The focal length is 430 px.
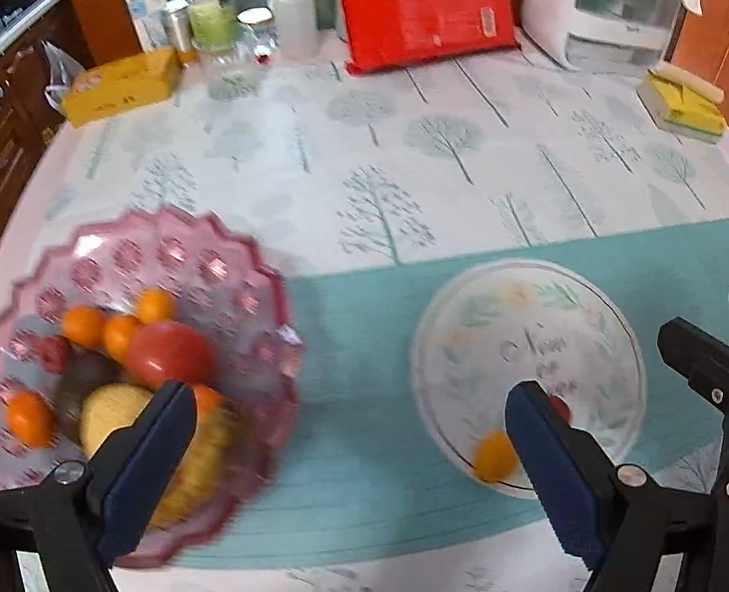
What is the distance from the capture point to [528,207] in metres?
0.399

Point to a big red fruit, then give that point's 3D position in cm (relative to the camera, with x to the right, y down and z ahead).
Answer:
(170,353), at (-12.6, 3.9, 25.4)

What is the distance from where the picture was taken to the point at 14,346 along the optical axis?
263 millimetres

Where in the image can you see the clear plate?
(611, 315)

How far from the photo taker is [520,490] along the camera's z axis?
0.263 metres

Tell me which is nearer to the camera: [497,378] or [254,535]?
[254,535]

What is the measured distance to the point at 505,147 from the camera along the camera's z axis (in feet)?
1.469

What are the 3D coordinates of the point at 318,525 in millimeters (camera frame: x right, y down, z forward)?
(-29, 154, 254)

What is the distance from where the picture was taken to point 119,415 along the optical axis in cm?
21.2

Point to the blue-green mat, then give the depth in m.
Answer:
(356,329), 0.332 m

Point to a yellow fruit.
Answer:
(114, 408)

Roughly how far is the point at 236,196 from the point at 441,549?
366 mm

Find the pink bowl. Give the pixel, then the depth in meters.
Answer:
(211,253), 0.306 meters

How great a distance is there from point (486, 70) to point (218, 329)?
520mm

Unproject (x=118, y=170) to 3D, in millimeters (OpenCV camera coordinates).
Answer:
(-302, -152, 443)

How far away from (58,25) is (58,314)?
1.911 metres

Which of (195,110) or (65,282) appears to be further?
(195,110)

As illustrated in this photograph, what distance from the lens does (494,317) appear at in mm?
336

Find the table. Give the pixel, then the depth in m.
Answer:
[418, 163], 0.431 m

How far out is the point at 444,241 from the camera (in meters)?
0.376

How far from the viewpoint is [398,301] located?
1.131 feet

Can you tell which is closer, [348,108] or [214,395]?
[214,395]

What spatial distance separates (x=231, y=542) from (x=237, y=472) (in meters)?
0.083
